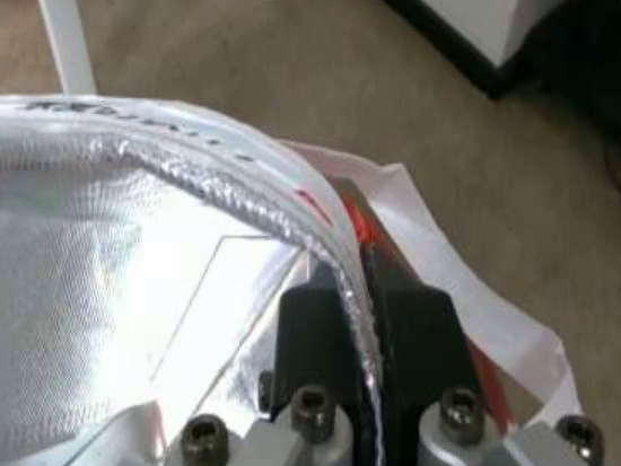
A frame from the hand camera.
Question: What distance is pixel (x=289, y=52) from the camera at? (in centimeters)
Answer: Around 107 cm.

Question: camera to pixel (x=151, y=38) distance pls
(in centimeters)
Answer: Around 109 cm.

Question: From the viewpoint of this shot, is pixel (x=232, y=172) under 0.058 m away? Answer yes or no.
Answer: No.

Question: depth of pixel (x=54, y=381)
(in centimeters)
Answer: Around 17 cm.

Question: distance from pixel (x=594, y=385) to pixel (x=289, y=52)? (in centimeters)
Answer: Around 68 cm.

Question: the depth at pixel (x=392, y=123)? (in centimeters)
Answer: Around 99 cm.

